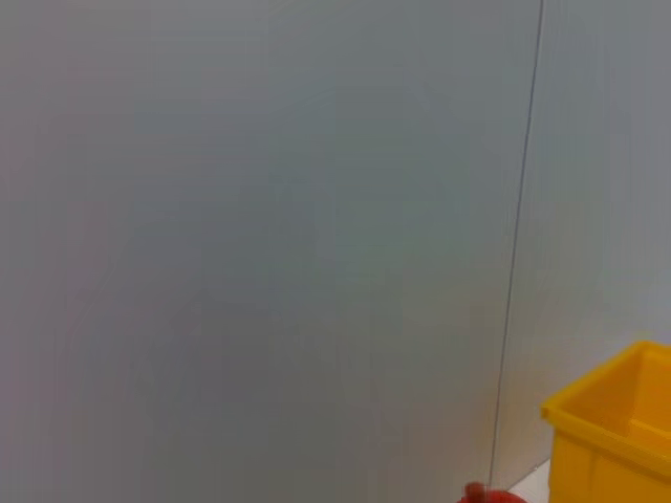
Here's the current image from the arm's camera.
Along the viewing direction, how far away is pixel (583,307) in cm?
About 49.8 cm

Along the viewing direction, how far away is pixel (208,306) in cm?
About 25.7 cm

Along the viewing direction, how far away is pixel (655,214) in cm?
About 55.2 cm

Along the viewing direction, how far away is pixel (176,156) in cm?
About 23.1 cm

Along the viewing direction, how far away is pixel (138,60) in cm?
About 21.4 cm

